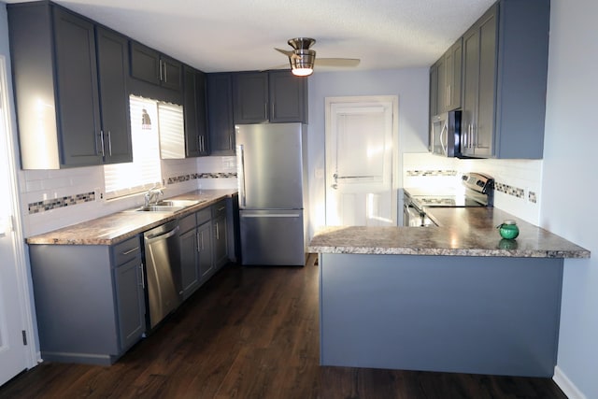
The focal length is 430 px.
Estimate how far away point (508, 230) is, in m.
2.561
